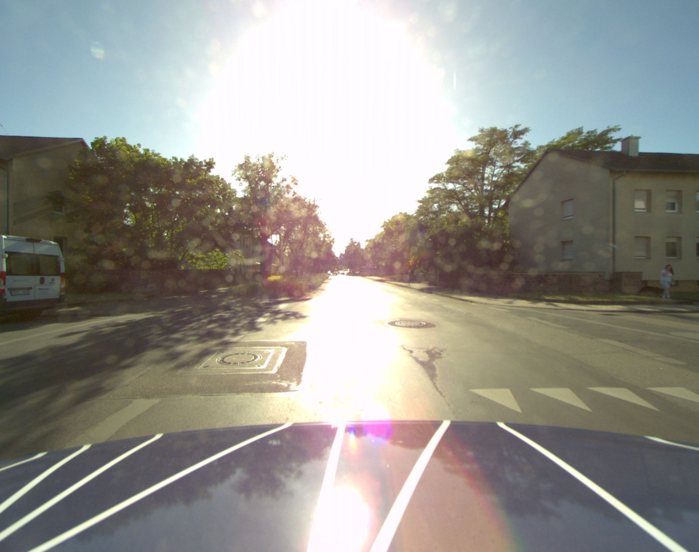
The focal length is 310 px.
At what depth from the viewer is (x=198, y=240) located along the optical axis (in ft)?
60.9

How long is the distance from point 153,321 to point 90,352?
3.75m

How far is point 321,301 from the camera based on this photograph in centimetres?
1563

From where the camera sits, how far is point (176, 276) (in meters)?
17.4

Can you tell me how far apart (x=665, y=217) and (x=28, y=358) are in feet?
92.8

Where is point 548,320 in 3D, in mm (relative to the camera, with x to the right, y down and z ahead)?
(6350, 1420, 9954)

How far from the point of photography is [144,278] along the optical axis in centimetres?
1551

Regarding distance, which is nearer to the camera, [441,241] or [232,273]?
[232,273]

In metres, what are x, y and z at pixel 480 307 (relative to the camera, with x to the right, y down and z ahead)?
(5.85, 1.41, 13.93)

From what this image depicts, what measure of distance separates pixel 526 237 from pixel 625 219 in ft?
23.5

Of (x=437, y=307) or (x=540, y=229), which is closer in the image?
(x=437, y=307)

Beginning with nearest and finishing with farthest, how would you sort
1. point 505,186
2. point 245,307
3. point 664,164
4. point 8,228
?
1. point 245,307
2. point 8,228
3. point 664,164
4. point 505,186

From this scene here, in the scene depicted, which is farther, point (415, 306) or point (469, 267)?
point (469, 267)

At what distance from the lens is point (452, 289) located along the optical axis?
952 inches

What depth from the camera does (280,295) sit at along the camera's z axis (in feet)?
58.3

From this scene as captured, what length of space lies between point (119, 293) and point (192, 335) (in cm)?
1110

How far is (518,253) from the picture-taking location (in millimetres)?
26011

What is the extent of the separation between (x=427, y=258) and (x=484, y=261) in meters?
5.73

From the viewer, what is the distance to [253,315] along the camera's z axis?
10.6m

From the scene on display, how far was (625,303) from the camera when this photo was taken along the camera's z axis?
1321 centimetres

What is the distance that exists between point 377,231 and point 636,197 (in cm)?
4060

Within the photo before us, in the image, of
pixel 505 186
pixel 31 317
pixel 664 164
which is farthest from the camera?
pixel 505 186

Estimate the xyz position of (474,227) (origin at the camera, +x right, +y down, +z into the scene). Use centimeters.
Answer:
(1010, -393, 2496)
